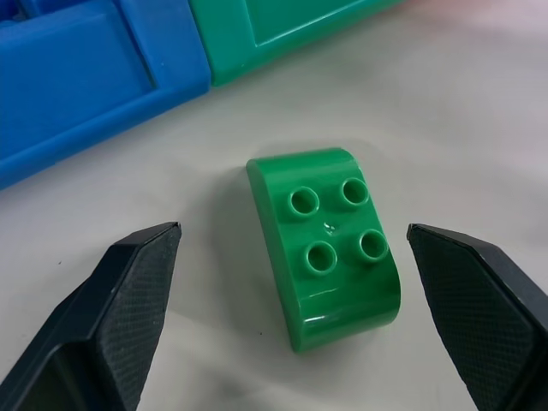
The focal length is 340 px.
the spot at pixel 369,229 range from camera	3.8 inches.
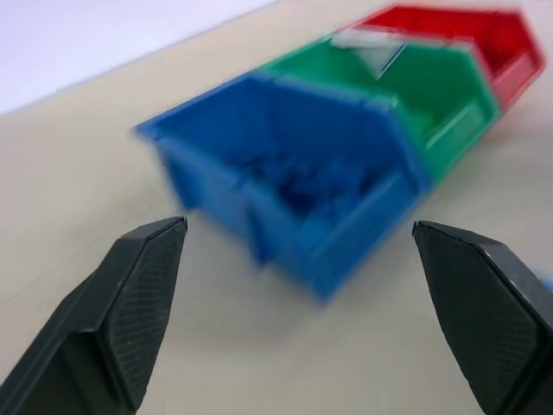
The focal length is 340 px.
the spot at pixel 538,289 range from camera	2.5 inches.
